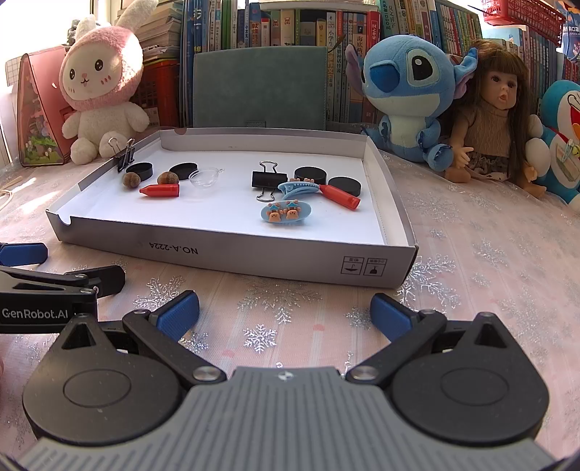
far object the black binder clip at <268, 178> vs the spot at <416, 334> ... the black binder clip at <268, 178>
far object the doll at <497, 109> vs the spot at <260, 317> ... the doll at <497, 109>
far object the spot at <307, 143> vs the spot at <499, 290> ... the spot at <307, 143>
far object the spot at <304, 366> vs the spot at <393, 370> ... the spot at <304, 366>
